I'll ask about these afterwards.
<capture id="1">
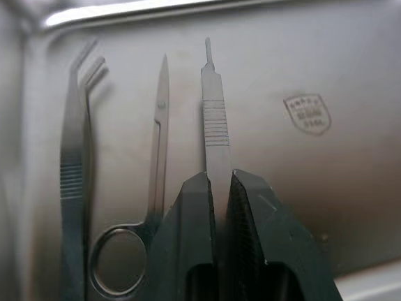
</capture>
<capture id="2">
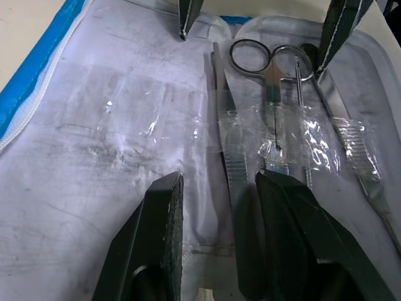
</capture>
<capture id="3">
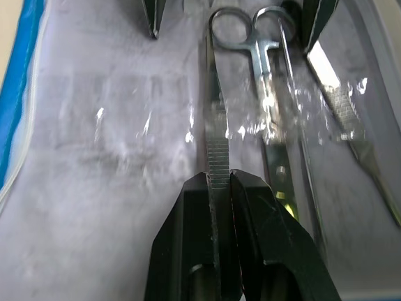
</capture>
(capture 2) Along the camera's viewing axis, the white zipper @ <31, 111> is 4.0 inches out.
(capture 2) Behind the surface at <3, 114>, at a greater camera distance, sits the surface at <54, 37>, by 0.9 inches.
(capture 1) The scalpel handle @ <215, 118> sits 4.3 inches from the camera.
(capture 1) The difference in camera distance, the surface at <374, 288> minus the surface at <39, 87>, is -1.2 inches.
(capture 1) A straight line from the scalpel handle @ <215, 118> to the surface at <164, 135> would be 1.0 inches long.
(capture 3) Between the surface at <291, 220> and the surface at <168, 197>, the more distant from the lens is the surface at <168, 197>.
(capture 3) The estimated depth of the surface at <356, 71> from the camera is 5.2 inches.
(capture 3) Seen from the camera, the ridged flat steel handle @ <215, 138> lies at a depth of 4.3 inches.
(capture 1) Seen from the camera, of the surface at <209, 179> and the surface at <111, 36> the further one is the surface at <111, 36>.
